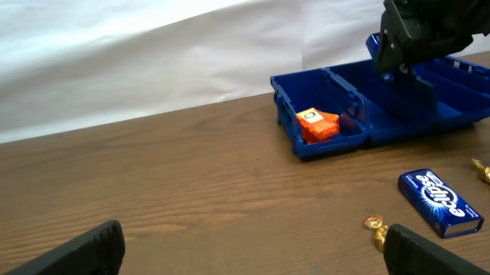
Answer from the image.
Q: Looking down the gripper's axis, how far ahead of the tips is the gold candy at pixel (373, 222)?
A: I'd say 15.3 centimeters.
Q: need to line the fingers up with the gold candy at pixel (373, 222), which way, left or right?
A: Right, as far as I can tell.
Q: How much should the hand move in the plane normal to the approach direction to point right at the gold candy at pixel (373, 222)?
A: Shift 12.3 centimeters to the right and 13.1 centimeters down.
